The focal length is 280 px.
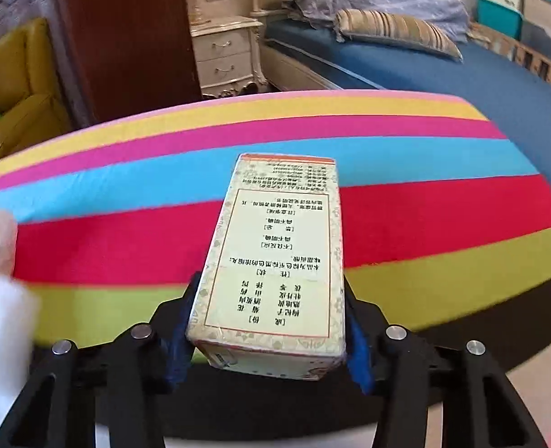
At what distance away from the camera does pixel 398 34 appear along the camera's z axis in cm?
82.0

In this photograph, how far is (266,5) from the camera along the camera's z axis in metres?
1.302

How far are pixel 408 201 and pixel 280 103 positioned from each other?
171 millimetres

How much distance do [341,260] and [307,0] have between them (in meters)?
1.475

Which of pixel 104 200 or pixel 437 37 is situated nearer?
pixel 104 200

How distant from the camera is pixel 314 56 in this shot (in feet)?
3.515

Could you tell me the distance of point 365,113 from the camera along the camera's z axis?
0.256 metres

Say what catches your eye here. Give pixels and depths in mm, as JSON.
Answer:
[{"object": "cream printed carton", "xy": [280, 255], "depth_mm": 101}, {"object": "nightstand", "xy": [226, 55], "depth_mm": 1236}, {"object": "bed", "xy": [471, 92], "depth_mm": 619}]

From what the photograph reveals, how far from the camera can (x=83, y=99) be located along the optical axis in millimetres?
1175

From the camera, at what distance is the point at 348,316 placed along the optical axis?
9.0cm

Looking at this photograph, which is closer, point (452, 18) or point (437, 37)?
point (437, 37)

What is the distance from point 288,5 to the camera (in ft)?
3.954

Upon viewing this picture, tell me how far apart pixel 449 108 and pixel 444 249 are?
22.9cm

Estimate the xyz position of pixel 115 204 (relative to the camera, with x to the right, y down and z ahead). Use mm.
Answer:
(-122, -14, 188)

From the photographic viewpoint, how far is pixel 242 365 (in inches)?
3.80

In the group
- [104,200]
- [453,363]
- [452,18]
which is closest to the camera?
[453,363]

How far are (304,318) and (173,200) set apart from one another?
0.451 ft

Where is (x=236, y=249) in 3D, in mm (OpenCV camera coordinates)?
(-14, 9, 103)
